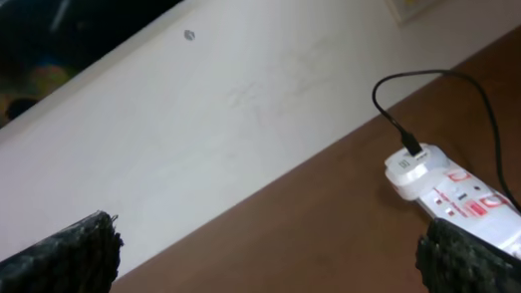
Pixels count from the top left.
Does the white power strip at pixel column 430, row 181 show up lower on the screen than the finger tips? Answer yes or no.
no

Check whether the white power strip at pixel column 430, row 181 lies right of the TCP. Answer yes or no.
yes

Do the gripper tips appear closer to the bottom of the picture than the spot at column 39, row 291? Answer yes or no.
no

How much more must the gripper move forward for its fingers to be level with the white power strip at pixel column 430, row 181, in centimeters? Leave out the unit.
23.8

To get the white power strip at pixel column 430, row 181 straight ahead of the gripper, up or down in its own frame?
down

